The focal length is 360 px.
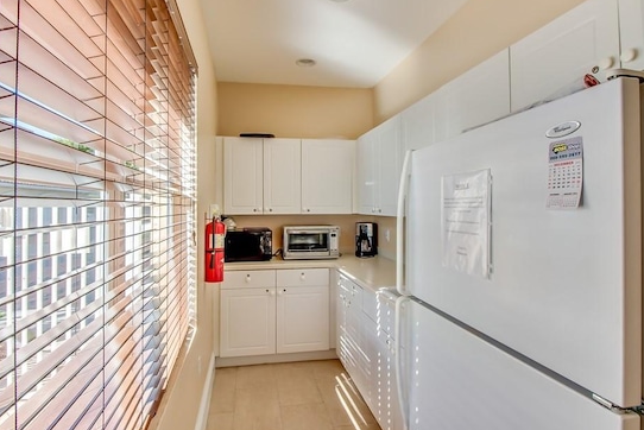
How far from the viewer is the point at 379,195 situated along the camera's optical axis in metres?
3.07

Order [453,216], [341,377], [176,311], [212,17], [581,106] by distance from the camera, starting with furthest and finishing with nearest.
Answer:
[341,377]
[212,17]
[176,311]
[453,216]
[581,106]

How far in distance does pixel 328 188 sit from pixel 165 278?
2.41 m

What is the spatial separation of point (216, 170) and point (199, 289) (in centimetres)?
145

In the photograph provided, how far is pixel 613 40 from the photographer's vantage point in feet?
3.94

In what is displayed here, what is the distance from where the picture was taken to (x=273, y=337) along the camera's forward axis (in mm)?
3245

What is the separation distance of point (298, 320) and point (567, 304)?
8.80 ft

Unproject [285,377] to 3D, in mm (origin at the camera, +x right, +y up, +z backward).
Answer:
(-303, -1346, -3055)

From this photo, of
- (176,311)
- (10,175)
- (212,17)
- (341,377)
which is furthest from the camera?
(341,377)

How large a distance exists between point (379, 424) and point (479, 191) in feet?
5.90

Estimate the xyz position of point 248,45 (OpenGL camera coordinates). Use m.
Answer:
(-0.59, 1.37, -2.88)

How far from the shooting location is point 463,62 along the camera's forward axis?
94.2 inches

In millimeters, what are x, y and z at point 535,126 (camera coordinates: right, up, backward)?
(528, 220, -901)

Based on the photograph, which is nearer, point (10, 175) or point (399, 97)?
point (10, 175)

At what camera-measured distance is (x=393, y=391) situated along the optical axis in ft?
6.51

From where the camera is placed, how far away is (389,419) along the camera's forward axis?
6.71 ft

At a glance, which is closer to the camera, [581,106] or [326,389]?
[581,106]

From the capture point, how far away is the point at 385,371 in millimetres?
2105

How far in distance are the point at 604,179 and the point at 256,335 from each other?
296 cm

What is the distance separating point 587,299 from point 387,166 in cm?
222

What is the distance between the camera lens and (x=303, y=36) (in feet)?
8.96

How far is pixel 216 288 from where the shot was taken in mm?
3069
